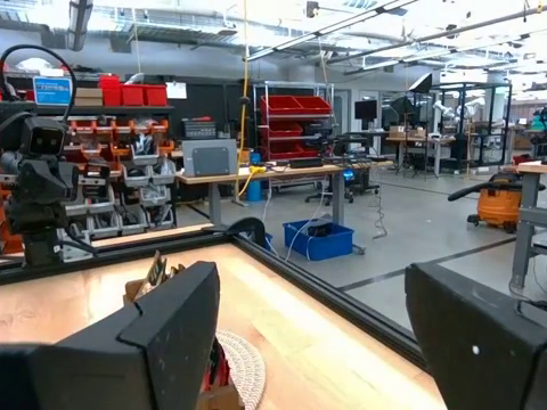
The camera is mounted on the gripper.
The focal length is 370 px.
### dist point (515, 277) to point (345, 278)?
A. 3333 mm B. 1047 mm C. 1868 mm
B. 1047 mm

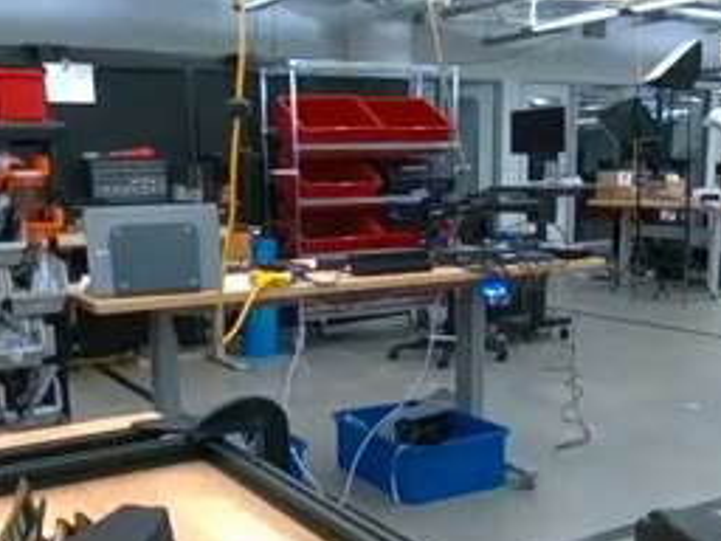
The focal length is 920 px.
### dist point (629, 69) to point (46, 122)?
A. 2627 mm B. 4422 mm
B. 4422 mm

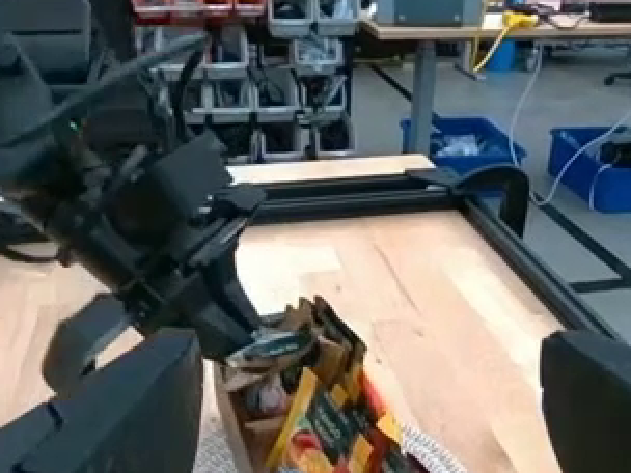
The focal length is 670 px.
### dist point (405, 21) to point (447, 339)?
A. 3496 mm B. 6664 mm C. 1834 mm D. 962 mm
C. 1834 mm

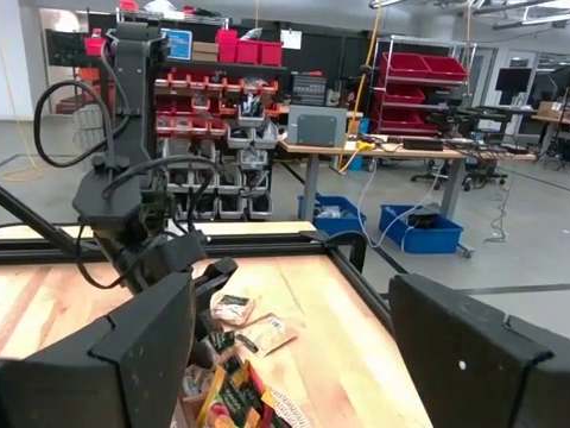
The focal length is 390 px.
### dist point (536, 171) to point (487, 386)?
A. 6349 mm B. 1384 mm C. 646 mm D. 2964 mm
A. 6349 mm

